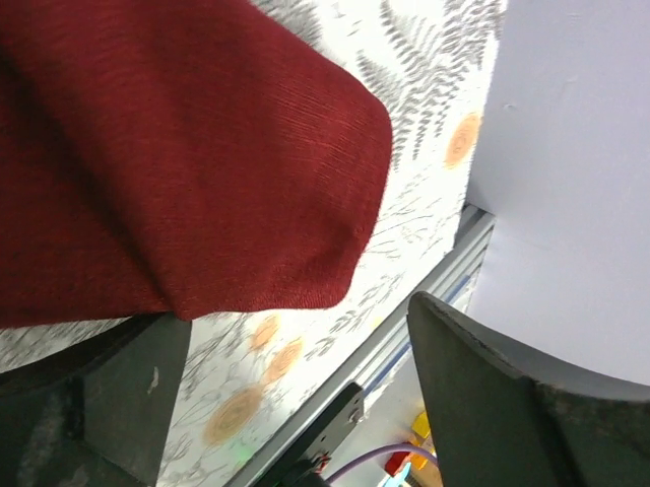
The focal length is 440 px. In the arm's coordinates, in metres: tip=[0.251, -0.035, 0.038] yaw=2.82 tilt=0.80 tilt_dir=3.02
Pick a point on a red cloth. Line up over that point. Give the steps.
Red cloth: pixel (128, 152)
Going straight down, the gripper lands at: (270, 280)
Offset right in the image ≈ -0.034 m
Offset up in the image ≈ 0.064 m
Image right, in the arm's axes = (cos(yaw), sin(yaw)) = (cos(2.82), sin(2.82)) = (-0.949, 0.316)
Image up, in the arm's axes = (-sin(yaw), cos(yaw)) = (-0.316, -0.949)
Move = offset right · image right + offset up · image up = -0.034 · (-0.949, 0.316) + 0.064 · (-0.316, -0.949) = (0.012, -0.071) m
New position = tip + move = (0.251, -0.035) + (0.012, -0.071) = (0.263, -0.106) m
Length of the move = √(0.012² + (-0.071)²) = 0.072 m
Lined up before the move (within 0.02 m)? 0.072 ≥ 0.02, so no
